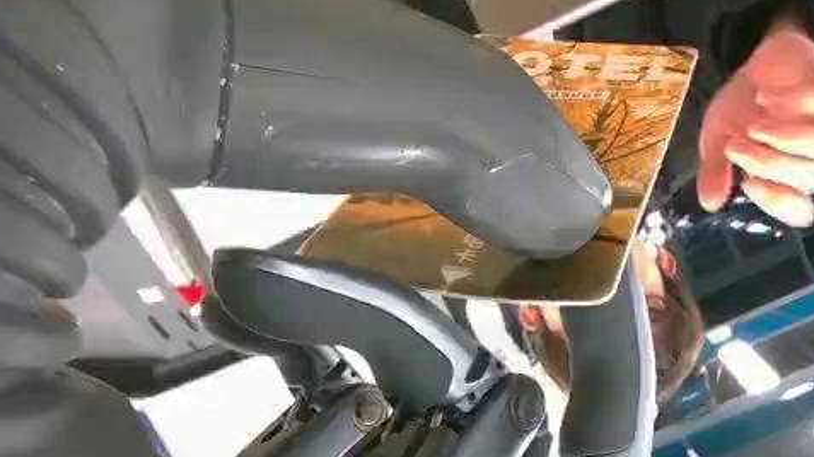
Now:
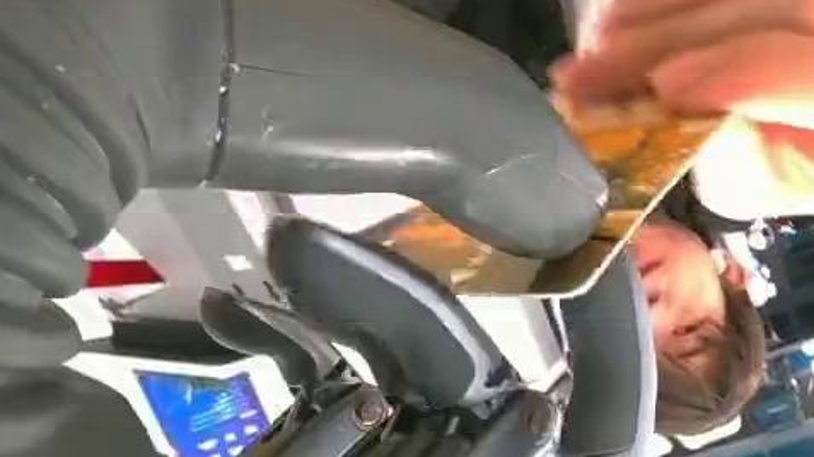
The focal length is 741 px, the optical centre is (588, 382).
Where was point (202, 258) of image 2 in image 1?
[112, 291]
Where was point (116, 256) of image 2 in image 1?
hidden
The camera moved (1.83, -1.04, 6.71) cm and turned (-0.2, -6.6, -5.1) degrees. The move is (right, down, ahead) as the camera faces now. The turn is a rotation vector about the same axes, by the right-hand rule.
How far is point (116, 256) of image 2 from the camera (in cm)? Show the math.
Same point in image 1: hidden, so can't triangulate
Depth by eye ≈ 124.0 cm
